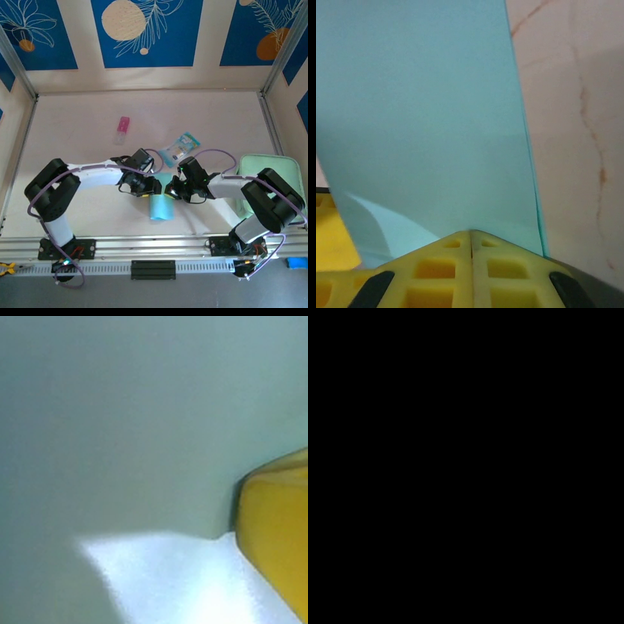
1. closer one? the spot at 196,564 / the paper @ 103,348
Should be the paper @ 103,348.
2. closer one? the spot at 254,590 / the spot at 125,413
Should be the spot at 125,413.
3. closer one? the spot at 62,502 / the spot at 293,402
Should be the spot at 62,502.
4. How far into the scene is the spot at 243,504, counting from the camera?
Depth: 11cm.
5. Quick one: depth of the spot at 196,488?
That's 10cm.
6. Quick check: how far is the spot at 62,502 from the paper @ 103,348?
Estimated: 2cm.
